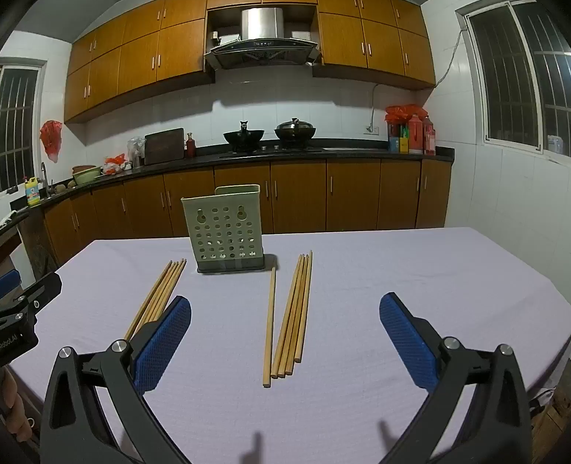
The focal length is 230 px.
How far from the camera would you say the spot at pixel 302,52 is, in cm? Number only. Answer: 139.6
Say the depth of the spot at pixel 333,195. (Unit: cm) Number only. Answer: 157.9
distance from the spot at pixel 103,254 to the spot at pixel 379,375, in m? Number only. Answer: 0.666
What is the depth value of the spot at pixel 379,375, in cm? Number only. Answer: 19.2
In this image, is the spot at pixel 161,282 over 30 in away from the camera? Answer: no
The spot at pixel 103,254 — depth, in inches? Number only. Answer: 18.5
